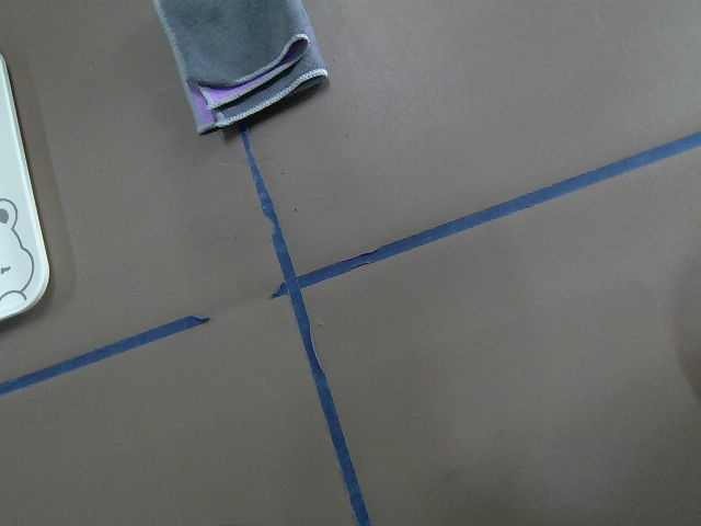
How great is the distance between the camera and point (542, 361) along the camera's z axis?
1.200ft

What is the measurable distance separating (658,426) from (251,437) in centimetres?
29.4

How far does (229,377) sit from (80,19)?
35.9 centimetres

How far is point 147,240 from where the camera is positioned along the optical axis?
0.427 metres

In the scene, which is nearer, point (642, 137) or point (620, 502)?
point (620, 502)

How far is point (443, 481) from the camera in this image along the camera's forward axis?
0.366m

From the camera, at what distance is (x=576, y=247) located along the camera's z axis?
0.372 meters

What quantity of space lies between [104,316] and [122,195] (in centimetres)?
10.4

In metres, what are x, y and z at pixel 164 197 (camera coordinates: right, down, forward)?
(-0.159, -0.054, 0.430)

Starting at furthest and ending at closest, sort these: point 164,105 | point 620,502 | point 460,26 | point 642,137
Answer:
1. point 164,105
2. point 460,26
3. point 642,137
4. point 620,502

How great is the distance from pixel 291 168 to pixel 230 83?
0.084m

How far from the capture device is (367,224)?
39.9 cm

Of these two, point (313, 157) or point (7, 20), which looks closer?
point (313, 157)

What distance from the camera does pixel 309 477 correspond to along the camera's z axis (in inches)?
14.98

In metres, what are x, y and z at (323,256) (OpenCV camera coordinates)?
(-0.022, -0.003, 0.401)

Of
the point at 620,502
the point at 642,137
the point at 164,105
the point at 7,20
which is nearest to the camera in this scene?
the point at 620,502

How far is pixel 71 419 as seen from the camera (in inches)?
16.42

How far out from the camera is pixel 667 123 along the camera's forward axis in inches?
14.71

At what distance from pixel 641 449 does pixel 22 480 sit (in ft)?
1.576

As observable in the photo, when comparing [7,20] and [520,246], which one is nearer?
[520,246]

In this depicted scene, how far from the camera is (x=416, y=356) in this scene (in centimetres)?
38.0

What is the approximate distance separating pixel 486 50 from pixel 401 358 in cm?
25.1

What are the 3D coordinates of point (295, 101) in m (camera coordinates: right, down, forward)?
(-0.047, -0.133, 0.422)
